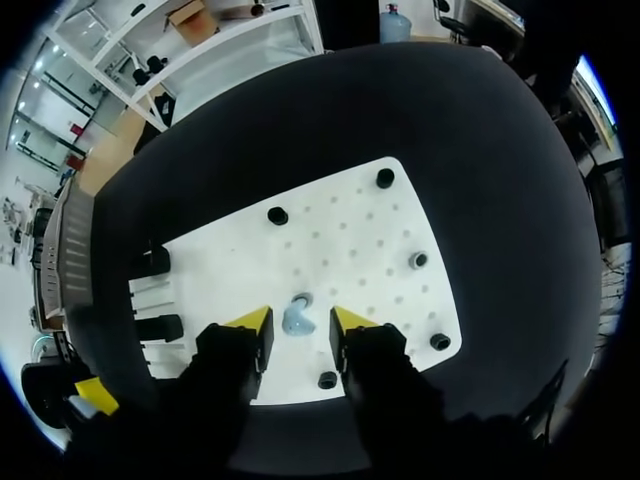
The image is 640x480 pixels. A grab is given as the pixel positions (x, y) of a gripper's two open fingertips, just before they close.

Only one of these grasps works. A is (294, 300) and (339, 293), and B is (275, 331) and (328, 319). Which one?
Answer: B

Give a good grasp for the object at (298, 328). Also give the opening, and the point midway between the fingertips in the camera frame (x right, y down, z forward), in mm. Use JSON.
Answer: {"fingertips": [[273, 318], [326, 311]], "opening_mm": 37, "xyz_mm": [-6, 54, 132]}

